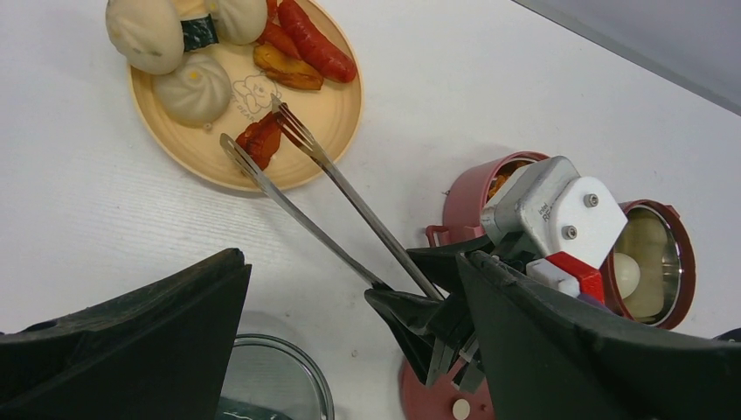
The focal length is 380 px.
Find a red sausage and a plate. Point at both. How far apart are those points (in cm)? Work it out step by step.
Red sausage: pixel (322, 54), depth ≈ 34.8 cm
Plate: pixel (328, 109), depth ≈ 37.5 cm
Offset in the image plane ≈ 4.4 cm
Depth offset = 37.5 - 34.8 = 2.7 cm
Straight-line distance = sqrt(offset in the image plane^2 + depth offset^2) = sqrt(4.4^2 + 2.7^2) = 5.2 cm
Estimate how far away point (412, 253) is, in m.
0.289
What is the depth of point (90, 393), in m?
0.067
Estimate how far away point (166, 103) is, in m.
0.299
